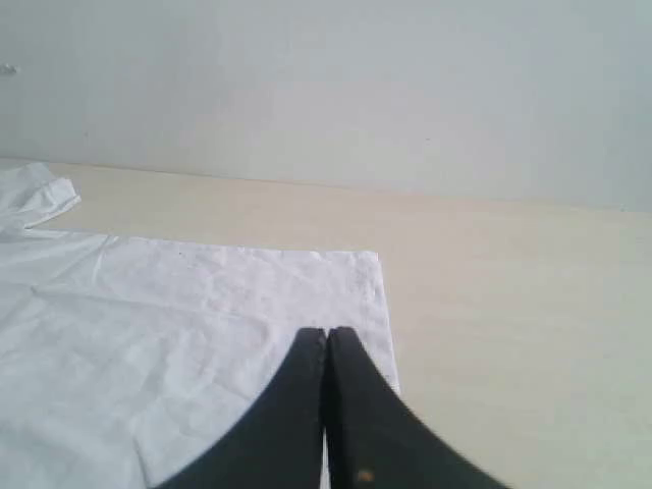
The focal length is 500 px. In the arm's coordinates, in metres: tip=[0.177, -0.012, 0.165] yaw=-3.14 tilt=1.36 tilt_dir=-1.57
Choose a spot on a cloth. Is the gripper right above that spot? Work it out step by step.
Cloth: pixel (141, 343)
Where the gripper would land: below the image
Gap right in the image: about -0.137 m
Gap up in the image: about 0.208 m
Image right, in the arm's axes = (cos(yaw), sin(yaw)) = (cos(-3.14), sin(-3.14)) = (-1.000, -0.002)
Image up, in the arm's axes = (-sin(yaw), cos(yaw)) = (0.002, -1.000)
Move = gap right * image right + gap up * image up = -0.137 * (-1.000, -0.002) + 0.208 * (0.002, -1.000) = (0.137, -0.208) m
Goal = tip + move = (0.177, -0.012) + (0.137, -0.208) = (0.314, -0.220) m
Length of the move = sqrt(0.137^2 + (-0.208)^2) = 0.249 m
Lined up (within 0.02 m)? 0.249 >= 0.02, so no
